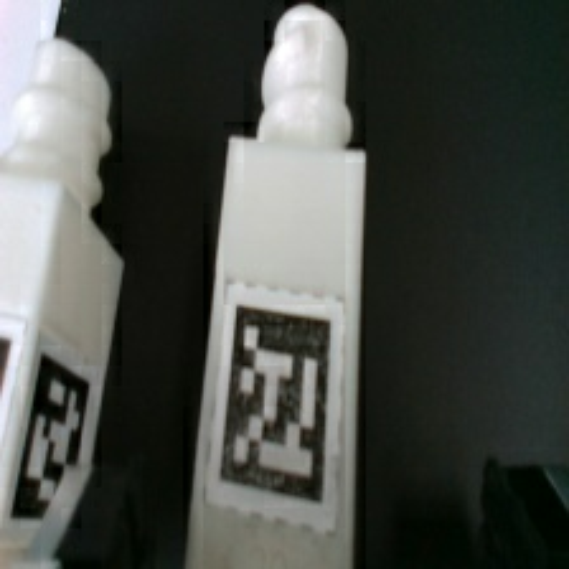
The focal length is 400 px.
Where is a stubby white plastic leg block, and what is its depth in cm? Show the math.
Position in the image: (275, 481)
Edge pixels: (210, 353), (357, 361)
Apparent size = sqrt((357 - 210)**2 + (361 - 353)**2) = 147 px
True size ~ 2.9 cm
Depth = focal length * true size / apparent size = 400 * 2.9 / 147 = 7.9 cm
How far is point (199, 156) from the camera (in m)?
0.123
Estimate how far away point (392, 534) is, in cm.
9.8
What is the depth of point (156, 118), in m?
0.126
